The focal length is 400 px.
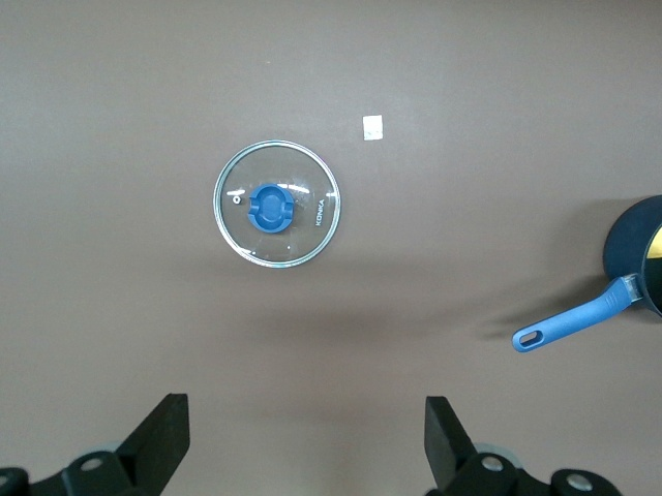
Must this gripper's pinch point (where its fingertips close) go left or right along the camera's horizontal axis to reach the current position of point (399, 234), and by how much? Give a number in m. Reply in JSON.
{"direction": "right", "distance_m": 0.101}

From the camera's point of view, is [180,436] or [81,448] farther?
[81,448]

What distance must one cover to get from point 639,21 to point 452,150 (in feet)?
0.91

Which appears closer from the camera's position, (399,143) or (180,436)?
(180,436)

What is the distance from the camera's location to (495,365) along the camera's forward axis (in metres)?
0.58

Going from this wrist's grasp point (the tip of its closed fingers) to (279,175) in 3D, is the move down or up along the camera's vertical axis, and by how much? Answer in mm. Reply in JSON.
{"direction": "up", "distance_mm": 166}

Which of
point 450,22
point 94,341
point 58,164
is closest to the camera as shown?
point 450,22

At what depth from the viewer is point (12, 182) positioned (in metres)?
0.55

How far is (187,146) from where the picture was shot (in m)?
0.54

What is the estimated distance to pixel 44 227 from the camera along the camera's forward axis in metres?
0.56

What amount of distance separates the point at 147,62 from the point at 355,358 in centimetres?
49.2

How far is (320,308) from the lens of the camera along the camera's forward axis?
57.3cm

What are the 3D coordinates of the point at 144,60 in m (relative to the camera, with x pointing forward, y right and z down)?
(0.519, -0.248, -0.251)

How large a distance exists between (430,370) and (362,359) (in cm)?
10.2

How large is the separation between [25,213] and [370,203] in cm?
48.2

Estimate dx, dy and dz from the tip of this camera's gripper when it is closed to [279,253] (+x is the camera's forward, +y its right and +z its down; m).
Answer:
(0.392, -0.065, -0.061)

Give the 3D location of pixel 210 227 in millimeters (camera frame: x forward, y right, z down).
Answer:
(556, -172, -34)

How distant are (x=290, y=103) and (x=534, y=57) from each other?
321 mm

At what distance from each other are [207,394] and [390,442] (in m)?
0.29

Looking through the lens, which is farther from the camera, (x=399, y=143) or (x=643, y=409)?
(x=643, y=409)

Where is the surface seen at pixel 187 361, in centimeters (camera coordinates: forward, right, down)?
(59.0, -21.6, 16.1)

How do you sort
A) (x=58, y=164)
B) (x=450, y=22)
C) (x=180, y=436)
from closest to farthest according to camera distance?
(x=180, y=436) → (x=450, y=22) → (x=58, y=164)

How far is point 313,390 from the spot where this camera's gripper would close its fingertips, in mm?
454

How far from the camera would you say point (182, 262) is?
565 mm

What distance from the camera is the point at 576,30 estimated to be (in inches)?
19.89

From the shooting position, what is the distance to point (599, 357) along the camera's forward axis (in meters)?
0.58

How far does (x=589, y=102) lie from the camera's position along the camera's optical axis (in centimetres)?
52.0
